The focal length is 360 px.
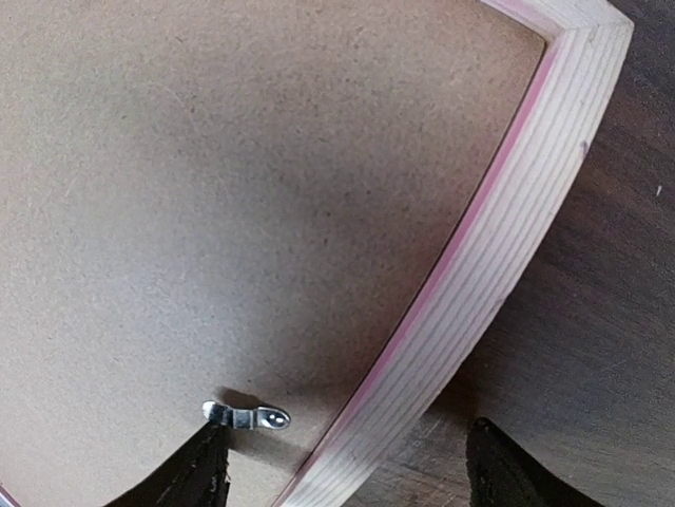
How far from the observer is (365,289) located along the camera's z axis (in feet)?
0.259

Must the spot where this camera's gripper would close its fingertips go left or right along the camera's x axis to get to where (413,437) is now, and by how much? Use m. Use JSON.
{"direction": "right", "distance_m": 0.020}

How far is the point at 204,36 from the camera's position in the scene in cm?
7.0

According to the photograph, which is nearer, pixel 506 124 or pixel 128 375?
pixel 506 124

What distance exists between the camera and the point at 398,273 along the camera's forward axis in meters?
0.077

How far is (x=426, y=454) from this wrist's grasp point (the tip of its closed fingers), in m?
0.027

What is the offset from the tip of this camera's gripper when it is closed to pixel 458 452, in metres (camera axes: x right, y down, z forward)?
(0.035, 0.008, 0.004)

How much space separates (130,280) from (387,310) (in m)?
0.069

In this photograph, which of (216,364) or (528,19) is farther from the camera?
(216,364)

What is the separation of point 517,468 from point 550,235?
5.6 centimetres

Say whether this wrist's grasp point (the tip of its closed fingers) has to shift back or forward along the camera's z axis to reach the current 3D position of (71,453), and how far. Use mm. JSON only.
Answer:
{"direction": "forward", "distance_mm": 24}

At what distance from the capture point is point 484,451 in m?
0.079

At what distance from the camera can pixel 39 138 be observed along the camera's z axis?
0.081 meters

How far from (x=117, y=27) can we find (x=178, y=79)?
30 mm

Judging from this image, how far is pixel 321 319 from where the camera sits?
0.082 m

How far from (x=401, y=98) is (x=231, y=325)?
66 mm

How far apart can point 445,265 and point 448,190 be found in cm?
1.6

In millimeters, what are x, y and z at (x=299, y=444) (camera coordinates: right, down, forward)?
(-13, 56, 93)

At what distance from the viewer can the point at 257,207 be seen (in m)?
0.078

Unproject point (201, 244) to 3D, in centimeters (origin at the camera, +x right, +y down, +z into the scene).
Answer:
(-3.4, -0.2, 8.1)

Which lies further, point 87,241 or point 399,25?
point 87,241

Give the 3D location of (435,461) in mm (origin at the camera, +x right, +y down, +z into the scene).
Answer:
(29, 66, 98)

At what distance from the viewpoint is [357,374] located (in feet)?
0.275

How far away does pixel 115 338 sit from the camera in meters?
0.093

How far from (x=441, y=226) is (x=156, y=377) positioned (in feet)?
0.297
